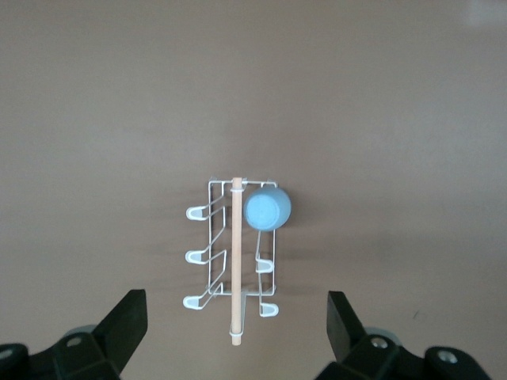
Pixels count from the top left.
Looking down from my wrist, is the cup at x=266, y=210 off to my left? No.
Report the depth value at the cup at x=266, y=210. Answer in mm. Number only. 451
From the camera, how far is the wooden dowel at x=236, y=181? Answer in mm. Number only. 433
What would it take, sideways and vertically, for the arm to point at the wooden dowel at x=236, y=181? Answer in mm. Number only. Count right and down as positive. [-18, -55]
Please report the up or down distance, in the wrist camera image, between the gripper's pointing line and the cup at x=266, y=210. Answer in mm. Number only. Count down as positive. -12
